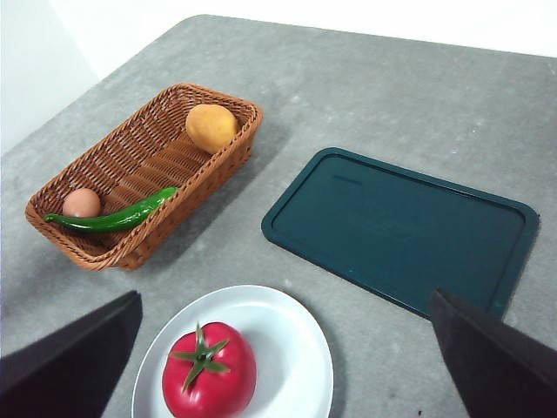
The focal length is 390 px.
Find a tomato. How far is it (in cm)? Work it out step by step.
Pixel: (210, 374)
Edges: (164, 370), (255, 370)
Apparent size = 255 - 164 = 91 px
Physical size ≈ 7.5 cm
Distance from the camera = focal length * physical size / apparent size = 390 * 7.5 / 91 = 32.1 cm
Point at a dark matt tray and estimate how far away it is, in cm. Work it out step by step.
Pixel: (403, 232)
Edges: (276, 201), (520, 274)
Apparent size = sqrt((520 - 276)^2 + (274 - 201)^2) = 255 px
Physical size ≈ 26.6 cm
Distance from the camera = focal length * physical size / apparent size = 390 * 26.6 / 255 = 40.7 cm
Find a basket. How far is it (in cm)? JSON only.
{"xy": [148, 154], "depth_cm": 58.6}
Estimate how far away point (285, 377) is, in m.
0.355
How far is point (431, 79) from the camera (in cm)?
57.7
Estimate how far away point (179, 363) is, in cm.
32.3
